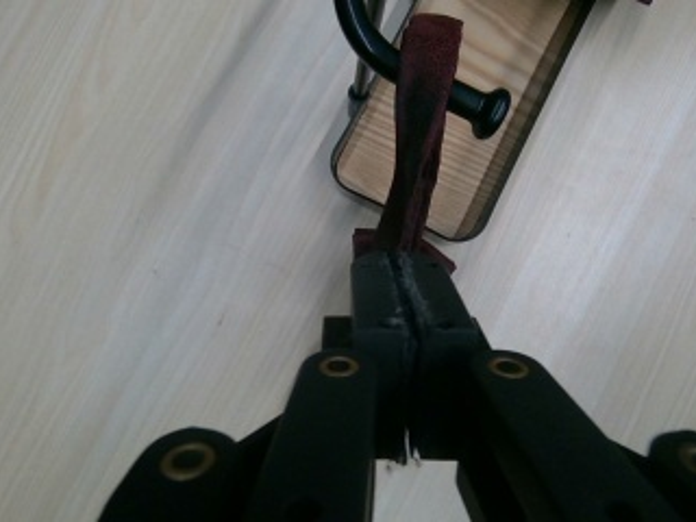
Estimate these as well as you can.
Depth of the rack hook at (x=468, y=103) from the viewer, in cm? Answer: 9.4
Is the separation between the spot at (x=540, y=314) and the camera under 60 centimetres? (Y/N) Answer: Y
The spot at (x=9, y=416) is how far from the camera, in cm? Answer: 29.9
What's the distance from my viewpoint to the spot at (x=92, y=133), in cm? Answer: 30.6
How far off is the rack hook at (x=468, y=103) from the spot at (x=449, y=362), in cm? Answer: 5.1
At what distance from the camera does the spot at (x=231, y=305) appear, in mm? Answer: 301
